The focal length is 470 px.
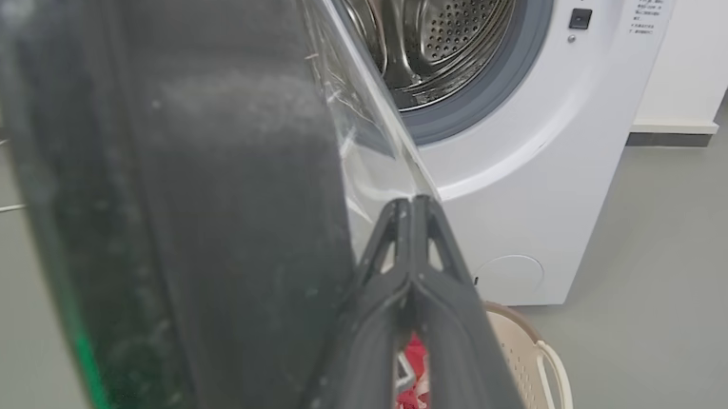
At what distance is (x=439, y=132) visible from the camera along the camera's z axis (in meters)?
0.58

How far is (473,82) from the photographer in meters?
0.56

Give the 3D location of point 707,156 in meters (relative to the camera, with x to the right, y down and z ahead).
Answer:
(0.953, -0.131, 1.183)

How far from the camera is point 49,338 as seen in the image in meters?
0.76

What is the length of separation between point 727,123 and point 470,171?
4.205ft

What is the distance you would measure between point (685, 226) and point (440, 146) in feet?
2.34

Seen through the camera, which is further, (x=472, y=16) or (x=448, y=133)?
(x=472, y=16)

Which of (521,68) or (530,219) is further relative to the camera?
(530,219)

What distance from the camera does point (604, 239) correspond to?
0.92 metres

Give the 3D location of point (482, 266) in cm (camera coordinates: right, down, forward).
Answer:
(17.5, 9.4, 68.7)

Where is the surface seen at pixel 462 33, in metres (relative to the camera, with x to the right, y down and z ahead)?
(0.187, -0.327, 0.868)

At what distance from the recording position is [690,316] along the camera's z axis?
0.76 meters

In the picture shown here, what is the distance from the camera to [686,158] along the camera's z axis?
1174 mm

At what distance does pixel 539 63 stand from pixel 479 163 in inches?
5.76

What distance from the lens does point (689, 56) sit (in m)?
1.08

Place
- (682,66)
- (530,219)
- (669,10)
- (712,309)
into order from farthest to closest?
(682,66), (712,309), (530,219), (669,10)

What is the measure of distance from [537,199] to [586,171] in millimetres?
74

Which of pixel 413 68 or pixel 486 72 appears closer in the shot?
pixel 486 72

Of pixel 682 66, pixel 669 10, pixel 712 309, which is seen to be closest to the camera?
pixel 669 10

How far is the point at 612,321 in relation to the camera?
2.469 ft

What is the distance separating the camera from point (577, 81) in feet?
1.74

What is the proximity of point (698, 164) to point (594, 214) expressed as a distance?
0.78 meters

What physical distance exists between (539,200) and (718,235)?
61.1 centimetres
